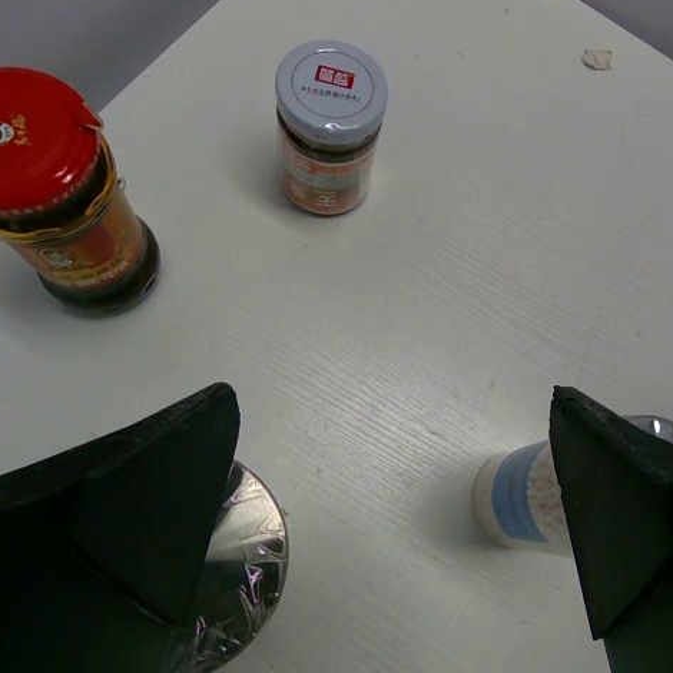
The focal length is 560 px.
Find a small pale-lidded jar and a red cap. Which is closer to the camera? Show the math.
Small pale-lidded jar: pixel (331, 86), depth ≈ 30.3 cm
Red cap: pixel (32, 128), depth ≈ 22.1 cm
Comparison: 22.1 < 30.3
Answer: red cap
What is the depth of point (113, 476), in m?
0.088
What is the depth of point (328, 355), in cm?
35.5
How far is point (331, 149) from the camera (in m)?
0.312
